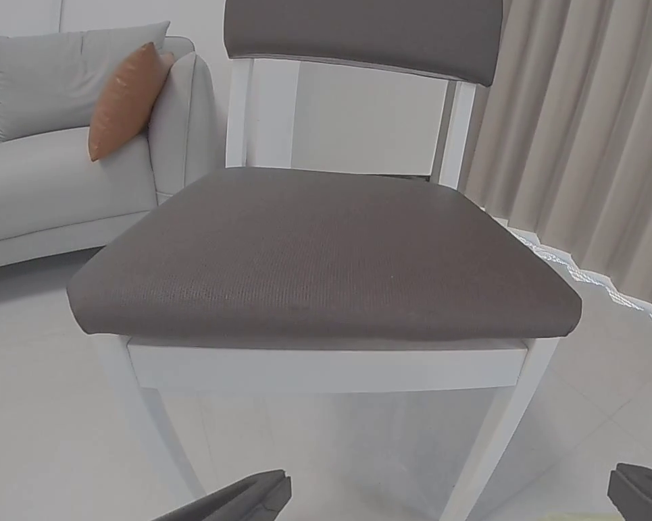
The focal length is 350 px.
1. Tell me how far into the scene pixel (x=256, y=351) sits, measured from the camera. Tell me briefly.
The distance from the camera to pixel (x=256, y=351) is 23.6 centimeters.
2. Tell me how far into the scene pixel (x=594, y=144) sits, measured from the camera. Tell me briefly.
The distance from the camera to pixel (x=594, y=144) is 118.5 centimeters.
3. Tell me how far into the scene pixel (x=565, y=186) sits, measured from the camera. Tell me briefly.
The distance from the camera to pixel (x=565, y=186) is 131.0 centimeters.
4. Tell me how far into the scene pixel (x=555, y=0) sits, measured from the camera. Tell me briefly.
The distance from the camera to pixel (x=555, y=0) is 123.4 centimeters.
5. Tell me how far into the scene pixel (x=627, y=341) sits, measured from the camera. Tell me briefly.
The distance from the camera to pixel (x=627, y=341) is 83.3 centimeters.
